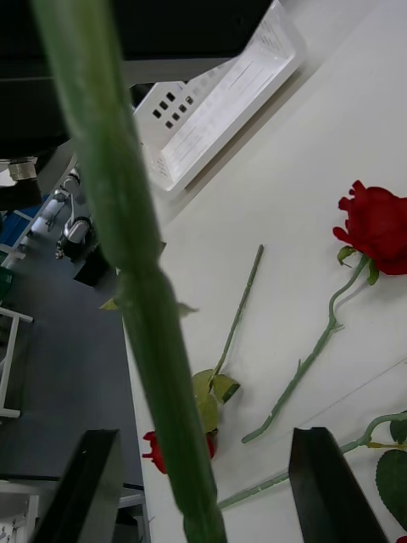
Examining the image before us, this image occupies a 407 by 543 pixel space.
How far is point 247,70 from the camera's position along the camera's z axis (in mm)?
707

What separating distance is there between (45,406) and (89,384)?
0.591 meters

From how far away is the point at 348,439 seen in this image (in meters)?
0.298

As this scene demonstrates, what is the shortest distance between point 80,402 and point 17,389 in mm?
1214

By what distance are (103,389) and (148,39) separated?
6.971 feet

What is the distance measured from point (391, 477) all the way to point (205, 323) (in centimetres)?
28.7

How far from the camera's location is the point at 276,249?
0.452 metres

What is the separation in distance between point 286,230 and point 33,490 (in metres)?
0.496

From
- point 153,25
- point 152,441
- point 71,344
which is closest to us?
point 153,25

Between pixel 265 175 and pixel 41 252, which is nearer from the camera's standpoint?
pixel 265 175

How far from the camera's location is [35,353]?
9.750 feet

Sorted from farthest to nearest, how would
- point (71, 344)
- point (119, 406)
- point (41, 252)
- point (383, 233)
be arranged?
1. point (41, 252)
2. point (71, 344)
3. point (119, 406)
4. point (383, 233)

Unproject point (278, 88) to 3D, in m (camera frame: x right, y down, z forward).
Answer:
(0.145, -0.337, 0.606)

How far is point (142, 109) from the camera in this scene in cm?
79.1

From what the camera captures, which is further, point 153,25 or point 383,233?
point 383,233

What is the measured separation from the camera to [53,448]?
2106 millimetres

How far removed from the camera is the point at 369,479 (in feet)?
0.898

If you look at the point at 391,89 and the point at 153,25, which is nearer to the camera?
the point at 153,25

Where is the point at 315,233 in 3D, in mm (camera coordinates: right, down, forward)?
(145, -49, 416)

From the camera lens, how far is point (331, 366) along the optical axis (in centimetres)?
33.5

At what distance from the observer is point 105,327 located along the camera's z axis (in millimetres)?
2261

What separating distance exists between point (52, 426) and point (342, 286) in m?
2.406

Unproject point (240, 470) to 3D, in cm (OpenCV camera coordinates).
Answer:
(4.4, 21.3, 35.7)
